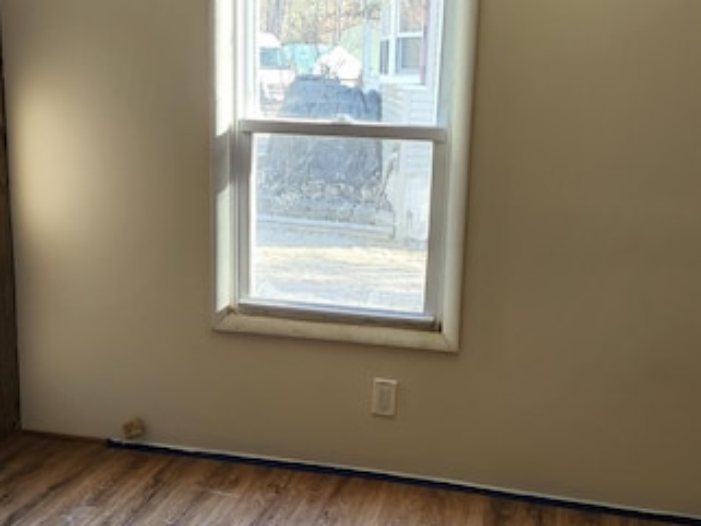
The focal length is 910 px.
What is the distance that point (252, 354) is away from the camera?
3368 mm

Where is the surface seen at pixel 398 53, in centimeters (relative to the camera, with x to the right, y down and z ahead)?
(16, -70, 310)

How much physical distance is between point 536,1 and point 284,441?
1.78 metres

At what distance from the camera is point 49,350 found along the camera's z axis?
356 cm

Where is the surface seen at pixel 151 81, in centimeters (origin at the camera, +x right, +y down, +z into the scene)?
(-70, -63, 324)

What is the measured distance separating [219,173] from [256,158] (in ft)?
0.48

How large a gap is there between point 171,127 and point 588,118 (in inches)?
56.2

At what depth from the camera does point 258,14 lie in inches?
126

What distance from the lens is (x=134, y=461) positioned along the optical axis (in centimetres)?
343

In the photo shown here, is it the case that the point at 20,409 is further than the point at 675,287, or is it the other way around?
the point at 20,409

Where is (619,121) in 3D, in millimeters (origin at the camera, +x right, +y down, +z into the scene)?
(844, -444, 2907)

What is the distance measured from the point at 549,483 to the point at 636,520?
312 millimetres

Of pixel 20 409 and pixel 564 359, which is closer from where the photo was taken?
pixel 564 359

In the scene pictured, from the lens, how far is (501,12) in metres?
2.92

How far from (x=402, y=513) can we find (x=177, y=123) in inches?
62.0

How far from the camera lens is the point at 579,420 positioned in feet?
10.2

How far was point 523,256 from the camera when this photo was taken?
3.05m

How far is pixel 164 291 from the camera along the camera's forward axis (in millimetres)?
3386

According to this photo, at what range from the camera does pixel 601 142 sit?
293 cm

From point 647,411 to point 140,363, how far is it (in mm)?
1848

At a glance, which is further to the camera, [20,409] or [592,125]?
[20,409]
